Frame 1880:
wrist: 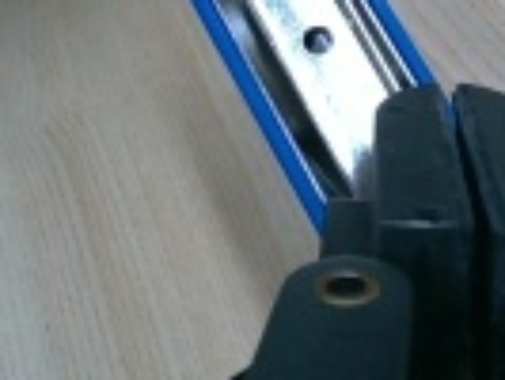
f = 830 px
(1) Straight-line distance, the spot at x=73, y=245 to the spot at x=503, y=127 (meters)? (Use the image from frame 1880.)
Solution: As the crow flies, the spot at x=73, y=245 to the spot at x=503, y=127 is 0.114 metres.
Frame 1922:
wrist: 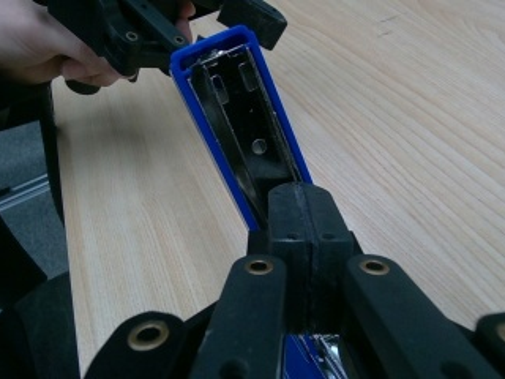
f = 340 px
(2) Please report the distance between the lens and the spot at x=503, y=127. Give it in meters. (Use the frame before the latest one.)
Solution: The spot at x=503, y=127 has a depth from the camera of 0.090 metres.
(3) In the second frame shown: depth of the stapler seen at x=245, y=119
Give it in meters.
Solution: The stapler seen at x=245, y=119 has a depth from the camera of 0.096 metres.
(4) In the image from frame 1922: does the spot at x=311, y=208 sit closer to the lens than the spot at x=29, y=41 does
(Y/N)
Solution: Y.
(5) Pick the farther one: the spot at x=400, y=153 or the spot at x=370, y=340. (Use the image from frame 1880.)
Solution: Between the spot at x=400, y=153 and the spot at x=370, y=340, the one lying at greater depth is the spot at x=400, y=153.
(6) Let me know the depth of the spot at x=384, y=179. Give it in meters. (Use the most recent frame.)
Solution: From where the picture was taken, the spot at x=384, y=179 is about 0.203 metres away.
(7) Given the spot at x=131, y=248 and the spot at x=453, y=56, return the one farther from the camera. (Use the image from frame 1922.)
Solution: Of the spot at x=131, y=248 and the spot at x=453, y=56, the one with the larger depth is the spot at x=453, y=56.
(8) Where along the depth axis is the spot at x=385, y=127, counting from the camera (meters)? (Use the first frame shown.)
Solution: The depth of the spot at x=385, y=127 is 0.093 metres.
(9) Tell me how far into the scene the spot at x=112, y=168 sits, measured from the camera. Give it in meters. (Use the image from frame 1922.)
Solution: The spot at x=112, y=168 sits 0.256 metres from the camera.
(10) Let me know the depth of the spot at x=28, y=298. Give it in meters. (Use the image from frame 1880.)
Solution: The depth of the spot at x=28, y=298 is 0.178 metres.
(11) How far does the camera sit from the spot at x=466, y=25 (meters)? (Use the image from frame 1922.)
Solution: The photo places the spot at x=466, y=25 at a depth of 0.288 metres.
